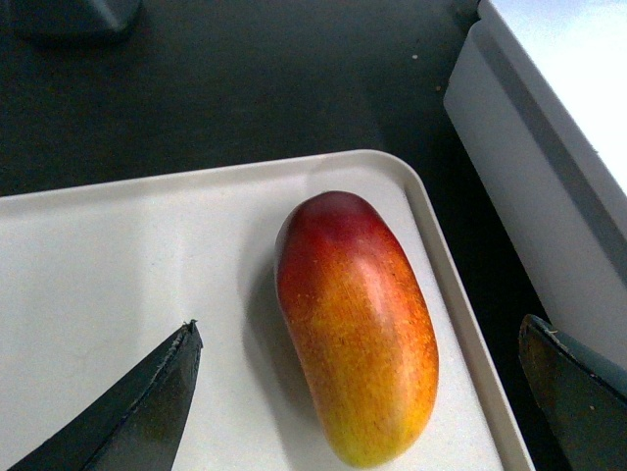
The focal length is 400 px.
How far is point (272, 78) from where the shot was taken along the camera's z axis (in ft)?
0.96

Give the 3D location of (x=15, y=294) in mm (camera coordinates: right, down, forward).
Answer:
(-159, 26, 203)

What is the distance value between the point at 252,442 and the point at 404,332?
0.280 feet

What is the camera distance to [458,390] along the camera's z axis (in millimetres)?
180

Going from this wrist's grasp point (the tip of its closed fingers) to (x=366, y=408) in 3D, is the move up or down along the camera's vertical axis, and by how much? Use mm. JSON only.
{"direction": "down", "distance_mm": 34}

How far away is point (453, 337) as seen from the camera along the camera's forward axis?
0.626ft

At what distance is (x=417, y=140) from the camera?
26.0 centimetres

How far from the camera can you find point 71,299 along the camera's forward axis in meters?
0.20

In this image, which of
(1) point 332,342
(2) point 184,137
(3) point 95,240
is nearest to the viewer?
(1) point 332,342

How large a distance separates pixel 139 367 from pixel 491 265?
0.18 m

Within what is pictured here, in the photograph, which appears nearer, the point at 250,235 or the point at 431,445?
the point at 431,445

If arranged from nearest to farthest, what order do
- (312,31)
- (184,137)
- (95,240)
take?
(95,240), (184,137), (312,31)

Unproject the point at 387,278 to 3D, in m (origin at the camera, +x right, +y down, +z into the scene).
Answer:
(0.025, 0.013, 0.151)

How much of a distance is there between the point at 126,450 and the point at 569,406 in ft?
0.29

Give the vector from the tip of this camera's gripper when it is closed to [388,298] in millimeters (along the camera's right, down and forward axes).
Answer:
(16, -2, 47)

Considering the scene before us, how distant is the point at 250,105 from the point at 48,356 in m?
0.19

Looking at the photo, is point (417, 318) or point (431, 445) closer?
point (417, 318)

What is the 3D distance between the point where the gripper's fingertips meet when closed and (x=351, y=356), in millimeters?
43

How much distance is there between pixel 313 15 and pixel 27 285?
294mm

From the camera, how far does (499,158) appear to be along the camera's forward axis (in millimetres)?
189

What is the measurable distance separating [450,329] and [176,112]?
0.23m

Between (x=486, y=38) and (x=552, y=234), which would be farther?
(x=486, y=38)

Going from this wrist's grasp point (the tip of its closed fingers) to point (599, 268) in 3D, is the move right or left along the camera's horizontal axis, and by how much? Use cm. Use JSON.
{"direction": "right", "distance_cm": 9.0}

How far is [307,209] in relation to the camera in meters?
0.17

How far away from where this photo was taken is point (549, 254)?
0.541 ft

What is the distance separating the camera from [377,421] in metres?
0.14

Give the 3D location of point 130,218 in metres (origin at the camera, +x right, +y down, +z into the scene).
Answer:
(-0.110, -0.015, 0.226)
